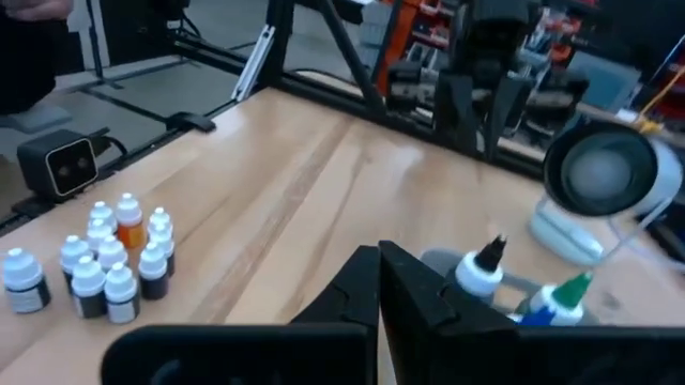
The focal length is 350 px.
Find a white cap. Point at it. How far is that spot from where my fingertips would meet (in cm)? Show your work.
Where the fingertips would meet: pixel (377, 254), depth ≈ 10.9 cm
White cap: pixel (23, 268), depth ≈ 20.9 cm
Forward = object depth - fingertip depth = 20.9 - 10.9 = 10.0 cm
Right of the fingertips ≈ -20.5 cm
Down from the fingertips ≈ 2.6 cm
Total distance = sqrt(forward^2 + right^2 + down^2) = sqrt(10.0^2 + (-20.5)^2 + 2.6^2) = 23.0 cm
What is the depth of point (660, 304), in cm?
42.2
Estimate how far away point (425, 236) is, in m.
0.409
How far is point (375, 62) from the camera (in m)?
2.447
